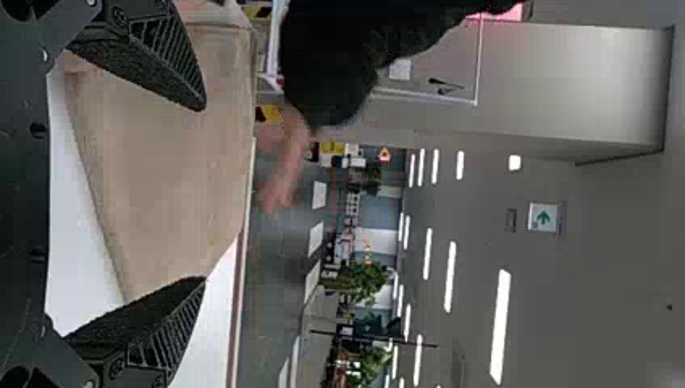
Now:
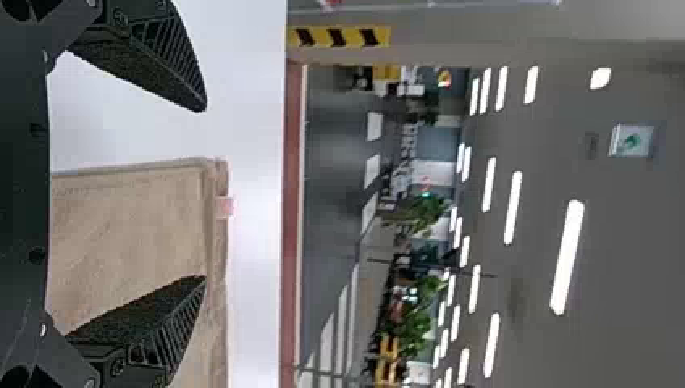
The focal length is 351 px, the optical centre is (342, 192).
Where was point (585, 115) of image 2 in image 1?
[506, 193]
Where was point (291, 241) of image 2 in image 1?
hidden
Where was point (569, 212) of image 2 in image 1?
[500, 282]
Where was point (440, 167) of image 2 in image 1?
[382, 235]
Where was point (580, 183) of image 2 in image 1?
[506, 254]
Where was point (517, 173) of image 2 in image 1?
[452, 244]
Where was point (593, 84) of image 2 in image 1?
[511, 166]
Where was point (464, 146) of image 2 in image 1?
[404, 215]
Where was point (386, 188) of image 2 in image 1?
[330, 256]
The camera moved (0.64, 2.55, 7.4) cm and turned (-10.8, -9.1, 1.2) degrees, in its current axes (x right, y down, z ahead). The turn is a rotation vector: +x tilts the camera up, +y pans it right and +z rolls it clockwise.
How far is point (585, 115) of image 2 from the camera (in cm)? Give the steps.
In image 1: (506, 193)
Lens distortion: small
Corrected for the turn = (506, 193) rotated by (10.8, 9.1, -1.2) degrees = (584, 118)
Shift in y = 118 − 115 = 3 px, too small to triangulate
Depth by eye ≈ 369.2 cm
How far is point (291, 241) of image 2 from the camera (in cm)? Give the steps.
In image 1: hidden, so can't triangulate
Depth by eye ≈ 304.3 cm
